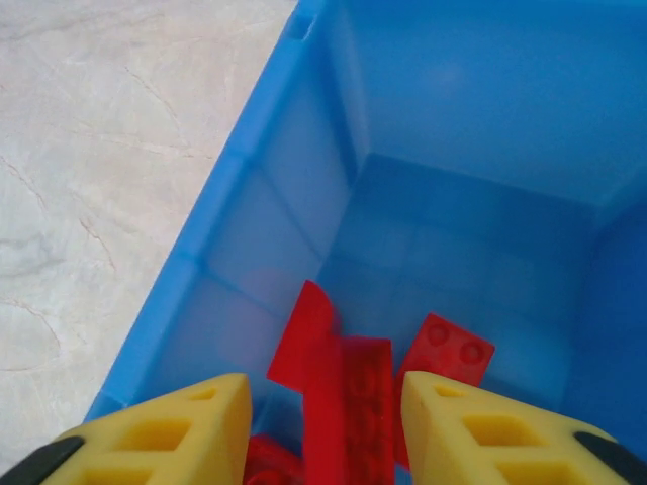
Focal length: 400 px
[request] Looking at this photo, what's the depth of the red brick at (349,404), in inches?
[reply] 6.1 in
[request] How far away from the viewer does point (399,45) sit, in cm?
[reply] 15.7 cm
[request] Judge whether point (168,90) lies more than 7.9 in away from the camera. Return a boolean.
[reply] true
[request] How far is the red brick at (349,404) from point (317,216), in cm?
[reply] 8.5 cm
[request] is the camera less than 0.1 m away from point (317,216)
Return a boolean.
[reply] false
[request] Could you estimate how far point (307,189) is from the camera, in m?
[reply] 0.170 m
